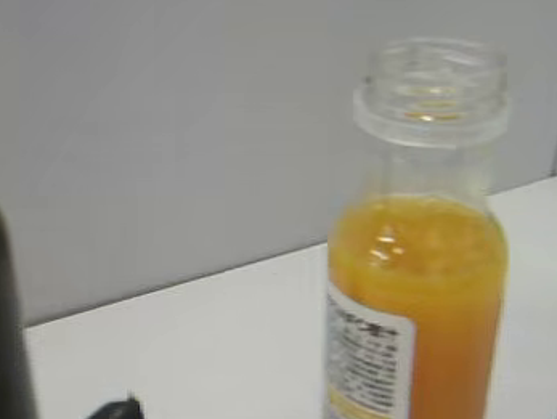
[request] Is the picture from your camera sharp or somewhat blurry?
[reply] Somewhat blurry
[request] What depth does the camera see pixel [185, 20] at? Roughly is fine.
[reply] 39cm
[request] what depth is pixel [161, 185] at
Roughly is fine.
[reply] 43cm
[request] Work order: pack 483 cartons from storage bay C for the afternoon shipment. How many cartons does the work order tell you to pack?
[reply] 483 cartons
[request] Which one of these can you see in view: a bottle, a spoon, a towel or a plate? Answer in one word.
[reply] Bottle
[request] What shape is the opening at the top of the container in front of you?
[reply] Round
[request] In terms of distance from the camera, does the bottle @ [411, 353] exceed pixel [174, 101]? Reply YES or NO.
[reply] NO
